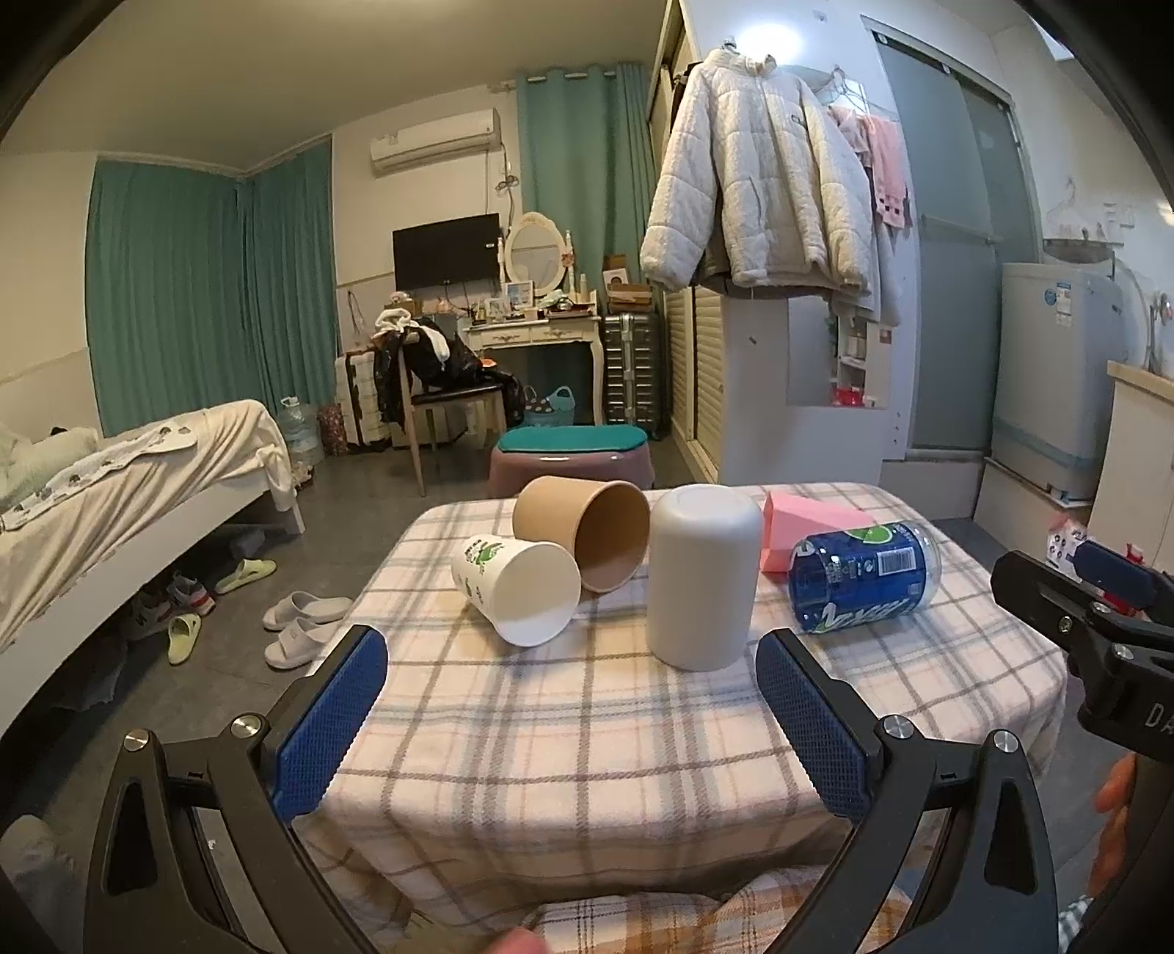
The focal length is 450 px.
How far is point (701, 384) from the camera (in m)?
1.90
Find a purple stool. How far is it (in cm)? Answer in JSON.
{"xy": [573, 458], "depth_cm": 83.8}
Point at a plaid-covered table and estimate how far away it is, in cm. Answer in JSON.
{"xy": [588, 734], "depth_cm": 22.3}
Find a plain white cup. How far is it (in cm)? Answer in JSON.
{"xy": [703, 577], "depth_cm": 23.9}
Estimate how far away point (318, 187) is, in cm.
236.7
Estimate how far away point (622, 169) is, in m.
2.20
